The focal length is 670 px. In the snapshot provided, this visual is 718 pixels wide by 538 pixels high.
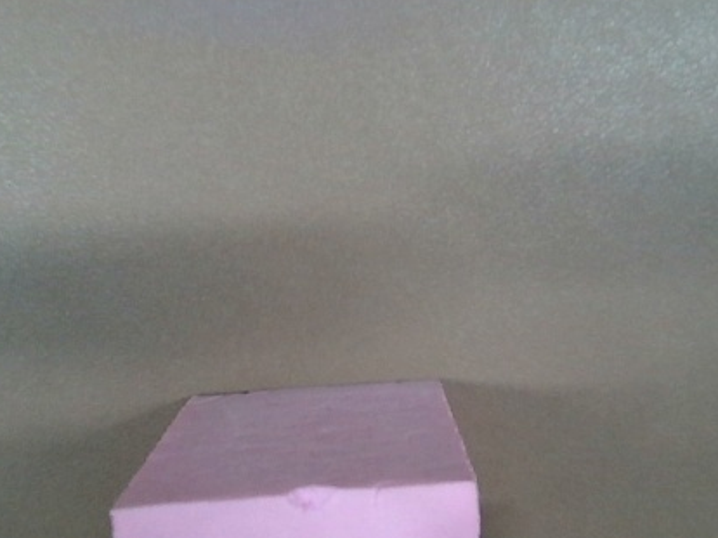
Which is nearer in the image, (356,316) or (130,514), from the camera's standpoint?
(130,514)

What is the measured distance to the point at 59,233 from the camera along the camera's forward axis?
0.533ft

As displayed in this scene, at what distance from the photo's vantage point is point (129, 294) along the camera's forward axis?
0.539 ft

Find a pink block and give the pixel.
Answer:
[299, 524]

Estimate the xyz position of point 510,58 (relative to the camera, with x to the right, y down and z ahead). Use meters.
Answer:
(0.035, -0.048, 0.157)

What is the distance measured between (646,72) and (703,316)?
0.061 metres

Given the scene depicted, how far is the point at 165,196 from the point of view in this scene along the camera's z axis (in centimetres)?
16.1

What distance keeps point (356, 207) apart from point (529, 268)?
1.75 inches

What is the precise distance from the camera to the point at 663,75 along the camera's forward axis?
0.516 feet

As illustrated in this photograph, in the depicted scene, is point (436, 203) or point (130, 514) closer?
point (130, 514)

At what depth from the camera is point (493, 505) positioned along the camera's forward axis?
17.1 cm

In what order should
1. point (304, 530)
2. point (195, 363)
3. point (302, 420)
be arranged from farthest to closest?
point (195, 363)
point (302, 420)
point (304, 530)

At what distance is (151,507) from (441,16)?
12.0 centimetres

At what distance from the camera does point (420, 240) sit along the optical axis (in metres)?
0.162

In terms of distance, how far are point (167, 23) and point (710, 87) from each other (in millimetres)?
126

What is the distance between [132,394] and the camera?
16.7 centimetres

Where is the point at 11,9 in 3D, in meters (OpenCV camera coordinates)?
(-0.079, -0.058, 0.156)

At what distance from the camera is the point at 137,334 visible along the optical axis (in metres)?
0.166
